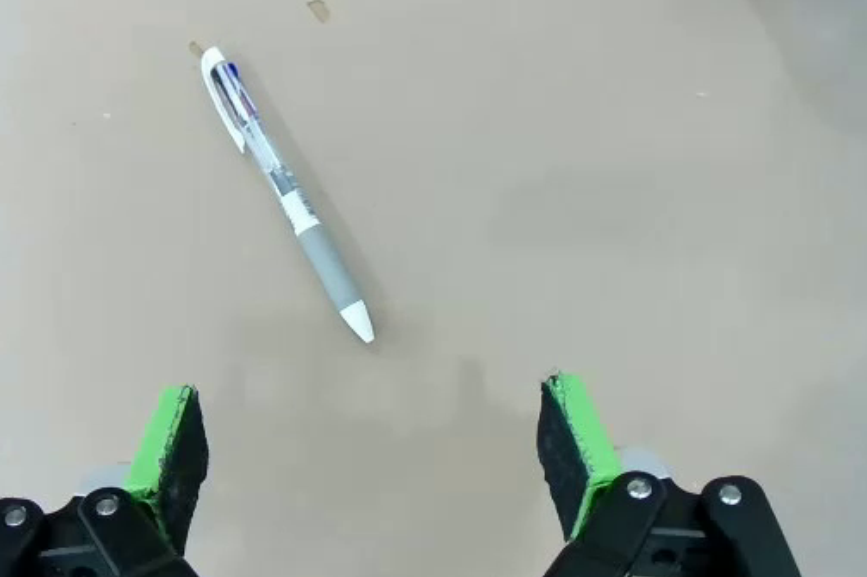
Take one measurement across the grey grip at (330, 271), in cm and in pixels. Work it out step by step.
Actual size ≈ 3.4 cm
Opposite edges: (308, 229), (349, 305)
Size in pixels = √((349 − 308)² + (305 − 229)²) = 86 px
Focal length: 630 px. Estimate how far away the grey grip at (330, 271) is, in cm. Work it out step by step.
Depth = focal length × actual size ÷ size in pixels = 630 × 3.4 ÷ 86 = 24.9 cm
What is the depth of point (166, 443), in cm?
11.5
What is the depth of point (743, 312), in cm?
22.5
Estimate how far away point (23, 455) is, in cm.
26.2
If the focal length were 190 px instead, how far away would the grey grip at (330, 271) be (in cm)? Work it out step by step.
Depth = focal length × actual size ÷ size in pixels = 190 × 3.4 ÷ 86 = 7.5 cm
